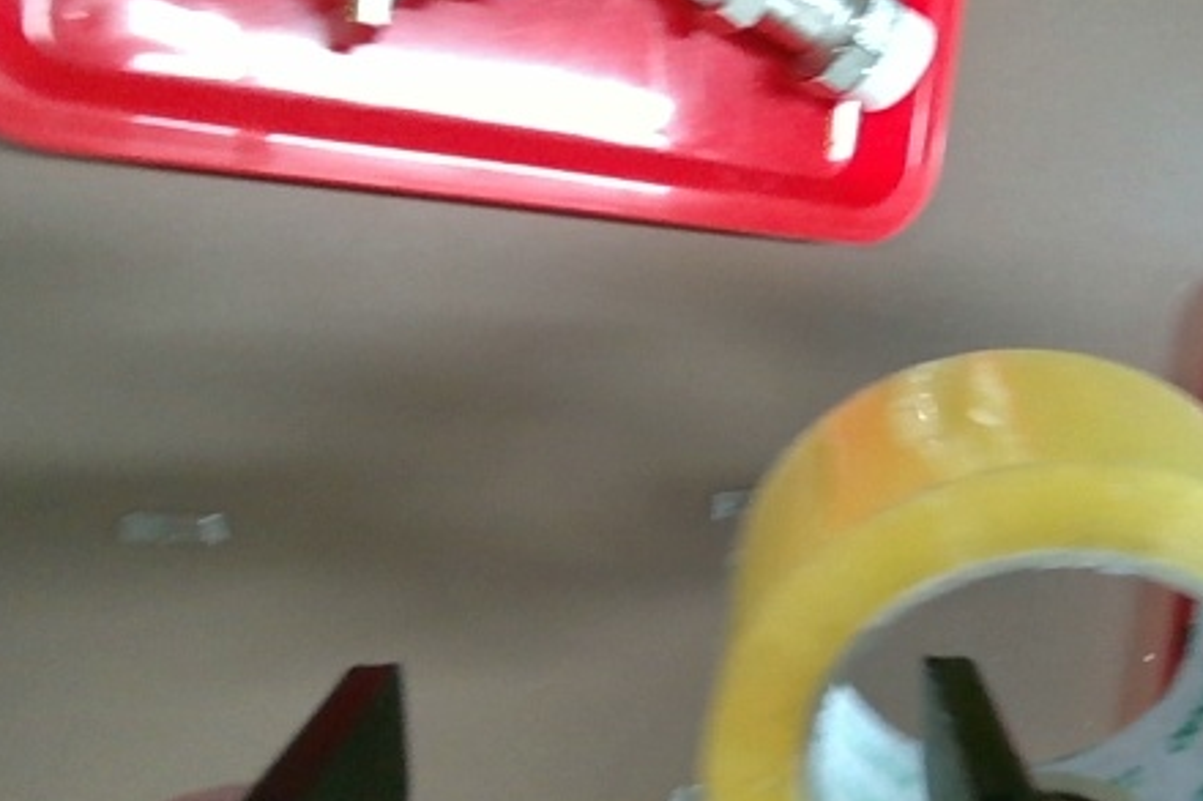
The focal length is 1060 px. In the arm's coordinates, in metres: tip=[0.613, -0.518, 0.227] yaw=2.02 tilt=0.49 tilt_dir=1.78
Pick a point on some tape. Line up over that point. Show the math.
Tape: at (988, 463)
Spot straight below the gripper: (392, 362)
Offset right in the image ~ 0.068 m
Offset up in the image ~ 0.024 m, ignoring height (the point only appears below the landing spot because of the viewpoint)
Image right, in the arm's axes = (cos(yaw), sin(yaw)) = (cos(2.02), sin(2.02)) = (-0.434, 0.901)
Image up, in the arm's axes = (-sin(yaw), cos(yaw)) = (-0.901, -0.434)
Move = offset right * image right + offset up * image up = 0.068 * (-0.434, 0.901) + 0.024 * (-0.901, -0.434) = (-0.051, 0.051) m
New position = tip + move = (0.613, -0.518) + (-0.051, 0.051) = (0.562, -0.467) m
Length of the move = sqrt((-0.051)**2 + 0.051**2) = 0.072 m
Lined up to begin with (within 0.02 m)? 0.072 >= 0.02, so no
